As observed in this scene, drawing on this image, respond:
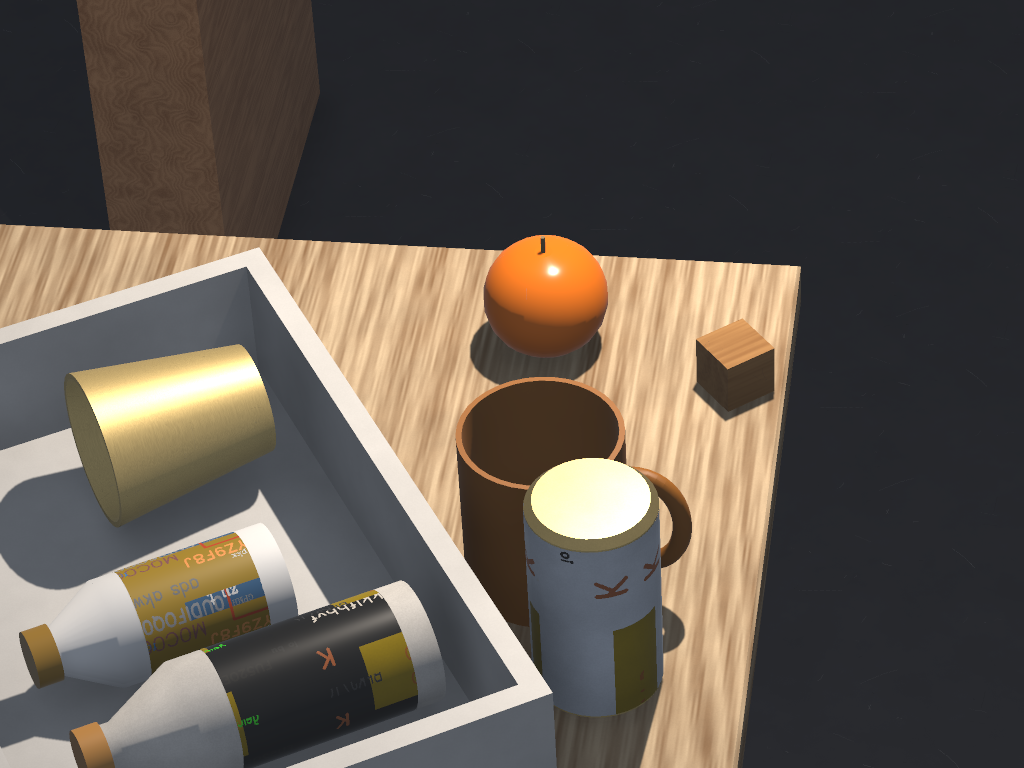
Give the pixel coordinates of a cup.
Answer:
(167, 426)

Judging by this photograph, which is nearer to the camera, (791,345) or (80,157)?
(791,345)

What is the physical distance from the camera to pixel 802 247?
3.530 meters

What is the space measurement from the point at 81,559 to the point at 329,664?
0.206m

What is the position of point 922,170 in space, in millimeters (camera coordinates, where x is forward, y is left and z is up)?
(3610, -392, 204)

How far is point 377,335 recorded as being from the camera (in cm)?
211.7

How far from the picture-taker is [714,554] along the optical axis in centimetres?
197.1

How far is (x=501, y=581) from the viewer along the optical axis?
1923 millimetres

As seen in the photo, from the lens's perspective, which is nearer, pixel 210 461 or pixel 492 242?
pixel 210 461

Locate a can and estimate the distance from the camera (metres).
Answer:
(595, 585), 1.820 metres

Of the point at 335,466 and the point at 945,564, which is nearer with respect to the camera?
the point at 335,466

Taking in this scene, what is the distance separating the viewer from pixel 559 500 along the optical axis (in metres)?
1.828

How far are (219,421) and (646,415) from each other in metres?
0.241

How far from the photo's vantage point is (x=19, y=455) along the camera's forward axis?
6.724 feet

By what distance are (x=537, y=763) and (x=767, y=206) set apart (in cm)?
180.7

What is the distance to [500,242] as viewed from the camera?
3.556 metres

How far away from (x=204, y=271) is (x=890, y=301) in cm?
150.8

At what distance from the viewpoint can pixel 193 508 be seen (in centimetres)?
201.1

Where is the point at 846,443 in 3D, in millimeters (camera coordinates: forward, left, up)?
(3321, -294, -52)
